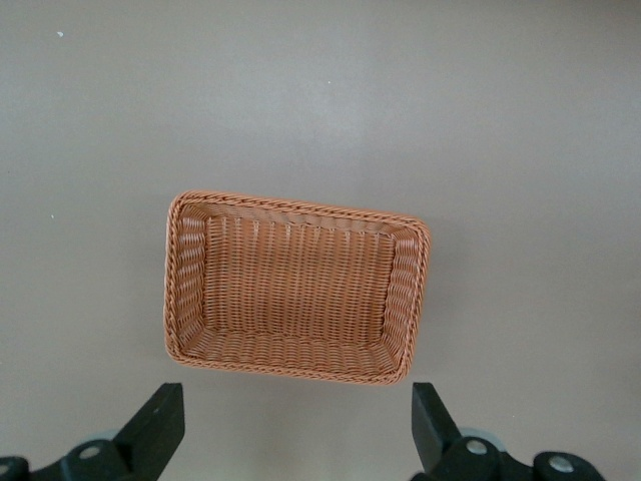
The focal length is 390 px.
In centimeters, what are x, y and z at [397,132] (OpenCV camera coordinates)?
(10.2, -15.5, 53.8)

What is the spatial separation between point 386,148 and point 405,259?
15.7 cm

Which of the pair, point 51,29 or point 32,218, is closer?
point 51,29

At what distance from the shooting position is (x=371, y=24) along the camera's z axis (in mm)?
508

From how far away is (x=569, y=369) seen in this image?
2.026 feet

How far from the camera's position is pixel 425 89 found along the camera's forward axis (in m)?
0.53

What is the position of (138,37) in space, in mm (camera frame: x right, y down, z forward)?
(-243, -272, 505)

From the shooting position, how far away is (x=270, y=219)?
0.55 metres

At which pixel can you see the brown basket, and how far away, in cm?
[291, 207], 50.2 cm

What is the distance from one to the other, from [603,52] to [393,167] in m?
0.32

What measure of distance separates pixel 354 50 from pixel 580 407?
659 millimetres

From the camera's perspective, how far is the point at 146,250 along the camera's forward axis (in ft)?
1.85

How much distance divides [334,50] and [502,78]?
0.23 metres

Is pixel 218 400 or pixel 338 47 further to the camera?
pixel 218 400

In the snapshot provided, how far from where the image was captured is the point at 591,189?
56.1cm

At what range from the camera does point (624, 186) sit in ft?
1.84

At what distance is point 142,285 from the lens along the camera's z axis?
572 mm

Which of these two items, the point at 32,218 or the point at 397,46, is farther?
the point at 32,218
